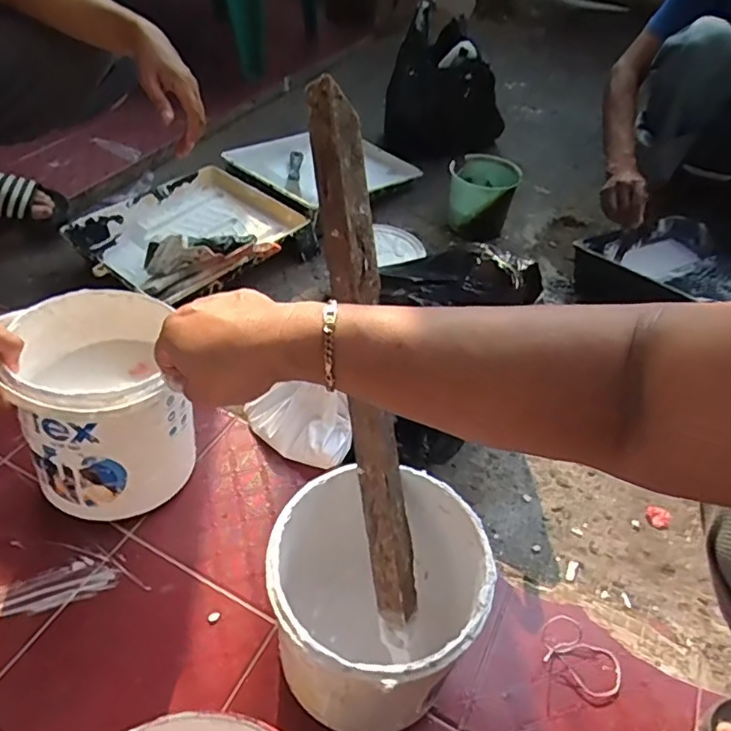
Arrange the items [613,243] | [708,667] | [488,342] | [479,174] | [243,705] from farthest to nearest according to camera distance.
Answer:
[479,174] → [613,243] → [708,667] → [243,705] → [488,342]

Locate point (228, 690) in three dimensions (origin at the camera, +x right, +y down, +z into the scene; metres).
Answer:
(-0.129, 0.306, 0.545)

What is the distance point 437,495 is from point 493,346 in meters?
0.229

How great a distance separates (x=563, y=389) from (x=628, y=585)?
1.592 feet

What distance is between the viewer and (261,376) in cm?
35.2

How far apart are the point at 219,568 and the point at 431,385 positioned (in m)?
0.405

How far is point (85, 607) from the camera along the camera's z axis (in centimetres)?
59.4

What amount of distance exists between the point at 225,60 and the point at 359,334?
1536mm

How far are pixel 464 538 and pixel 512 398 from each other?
0.216 meters

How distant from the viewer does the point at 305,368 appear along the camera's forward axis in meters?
0.343

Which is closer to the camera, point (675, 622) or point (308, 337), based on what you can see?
point (308, 337)

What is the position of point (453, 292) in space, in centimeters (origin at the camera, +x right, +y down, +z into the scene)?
(11.0, -9.1, 72.3)

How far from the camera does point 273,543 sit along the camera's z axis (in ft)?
1.530

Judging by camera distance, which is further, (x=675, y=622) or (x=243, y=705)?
(x=675, y=622)

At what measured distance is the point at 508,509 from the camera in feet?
2.430

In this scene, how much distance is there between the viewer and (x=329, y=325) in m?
0.337

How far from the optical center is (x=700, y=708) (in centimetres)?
56.3

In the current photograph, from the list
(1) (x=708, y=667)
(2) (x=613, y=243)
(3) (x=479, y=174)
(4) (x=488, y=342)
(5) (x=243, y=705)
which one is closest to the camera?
(4) (x=488, y=342)

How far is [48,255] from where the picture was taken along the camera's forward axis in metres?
1.021

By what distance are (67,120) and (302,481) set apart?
0.697 metres

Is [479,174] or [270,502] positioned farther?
[479,174]

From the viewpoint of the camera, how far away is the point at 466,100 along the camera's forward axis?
1237mm

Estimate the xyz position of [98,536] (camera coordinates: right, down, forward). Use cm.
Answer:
(-29.7, 19.0, 64.4)
